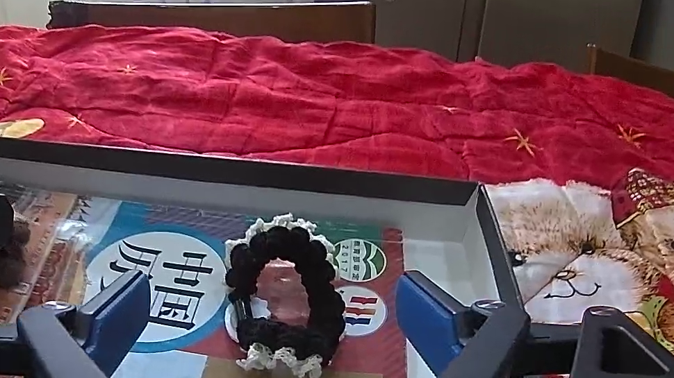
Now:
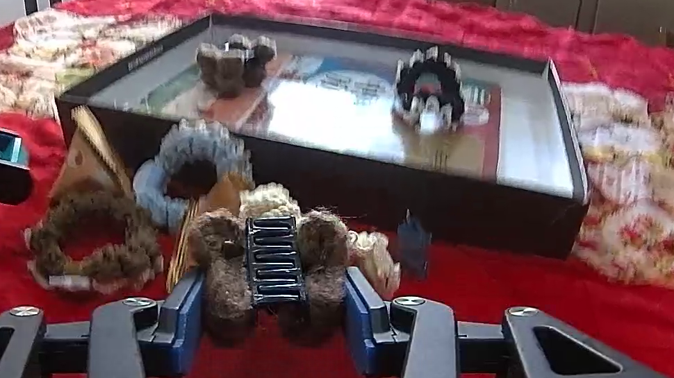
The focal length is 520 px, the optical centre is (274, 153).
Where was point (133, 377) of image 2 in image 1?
on the gripper
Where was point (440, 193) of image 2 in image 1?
out of view
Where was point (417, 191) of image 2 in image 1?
out of view
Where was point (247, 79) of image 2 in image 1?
out of view
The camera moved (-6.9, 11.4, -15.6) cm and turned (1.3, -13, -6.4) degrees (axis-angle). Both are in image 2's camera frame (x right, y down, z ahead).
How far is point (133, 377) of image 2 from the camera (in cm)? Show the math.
Same point in image 1: it moves with the camera, so can't triangulate
Depth by eye ≈ 6.8 cm
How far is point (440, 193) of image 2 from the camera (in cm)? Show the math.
Same point in image 1: out of view, so can't triangulate
Depth by eye ≈ 24.2 cm
